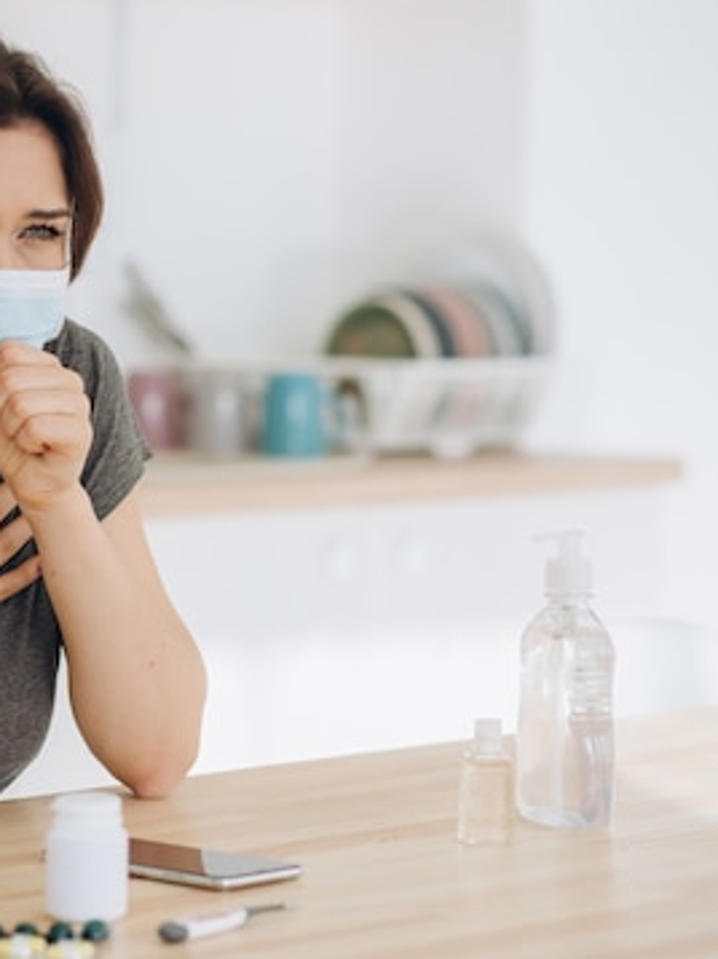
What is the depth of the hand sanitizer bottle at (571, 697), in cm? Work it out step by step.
Edge pixels: (573, 530), (563, 828)
Physical size: about 20.8 cm
Apparent size = sqrt((573 - 563)^2 + (828 - 530)^2) = 298 px
Focal length: about 2620 px
Depth = focal length * physical size / apparent size = 2620 * 20.8 / 298 = 182.9 cm
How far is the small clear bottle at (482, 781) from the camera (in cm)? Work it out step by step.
Edge pixels: (490, 718), (483, 844)
Physical size: about 8.5 cm
Apparent size = sqrt((490 - 483)^2 + (844 - 718)^2) = 126 px
Depth = focal length * physical size / apparent size = 2620 * 8.5 / 126 = 176.7 cm
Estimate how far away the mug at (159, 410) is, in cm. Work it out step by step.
Edge pixels: (153, 369), (163, 450)
Physical size: about 12.7 cm
Apparent size = sqrt((163 - 153)^2 + (450 - 369)^2) = 82 px
Depth = focal length * physical size / apparent size = 2620 * 12.7 / 82 = 405.8 cm
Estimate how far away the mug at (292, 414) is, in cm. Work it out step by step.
Edge pixels: (296, 372), (296, 458)
Physical size: about 12.7 cm
Apparent size = 458 - 372 = 86 px
Depth = focal length * physical size / apparent size = 2620 * 12.7 / 86 = 386.9 cm
